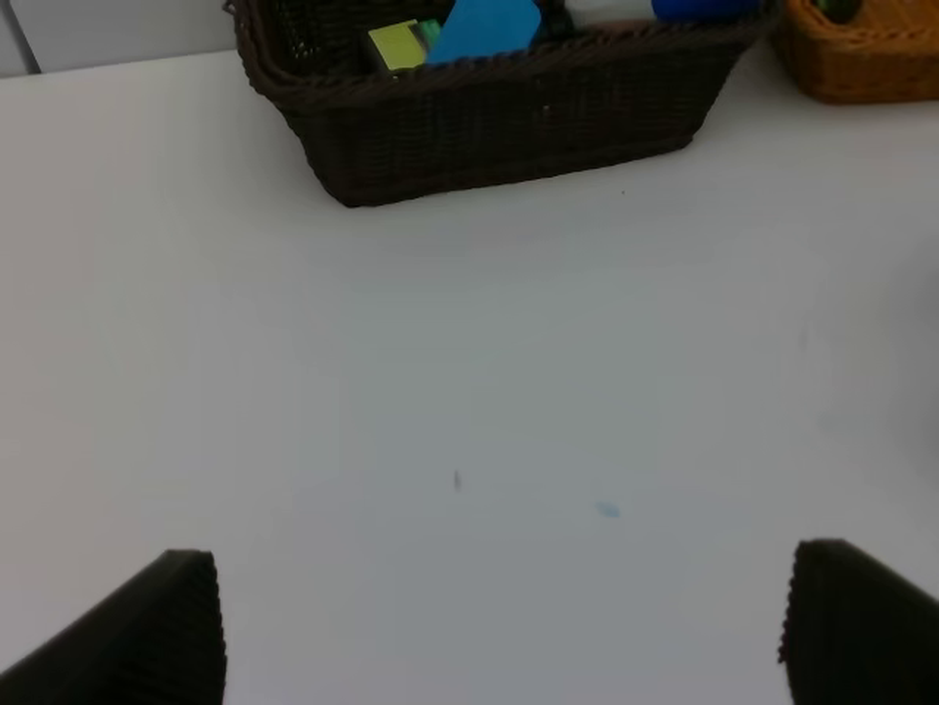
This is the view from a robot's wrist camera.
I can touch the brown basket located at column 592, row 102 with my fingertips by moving 0.062 m to the right, 0.012 m up and 0.406 m forward.
